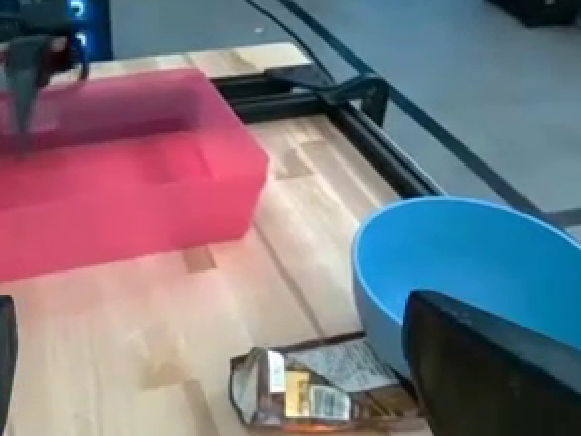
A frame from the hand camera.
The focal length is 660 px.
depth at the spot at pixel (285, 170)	616 mm
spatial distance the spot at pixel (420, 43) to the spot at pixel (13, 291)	2937 mm
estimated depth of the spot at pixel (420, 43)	3150 mm
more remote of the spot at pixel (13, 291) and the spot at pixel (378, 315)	the spot at pixel (13, 291)
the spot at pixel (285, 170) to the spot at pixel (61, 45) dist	252 mm
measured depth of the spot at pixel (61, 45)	424 mm
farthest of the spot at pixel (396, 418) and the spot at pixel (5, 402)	the spot at pixel (396, 418)
